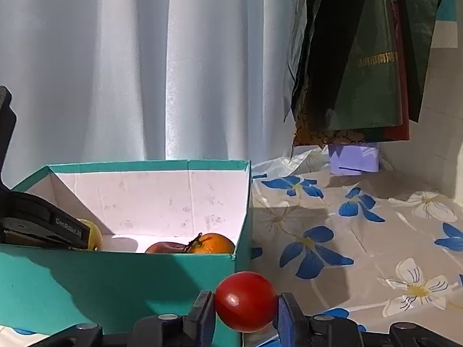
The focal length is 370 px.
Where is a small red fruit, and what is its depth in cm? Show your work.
Position in the image: (245, 300)
Edge pixels: (246, 271), (246, 332)
Apparent span = 332 - 271 = 61 px
True span ≈ 2.3 cm
Depth = focal length · true span / apparent span = 370 · 2.3 / 61 = 14.0 cm
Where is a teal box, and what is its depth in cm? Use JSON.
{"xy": [140, 204], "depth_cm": 48.1}
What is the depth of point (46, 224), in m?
0.23
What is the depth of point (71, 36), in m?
0.47
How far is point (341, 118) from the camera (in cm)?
45.9
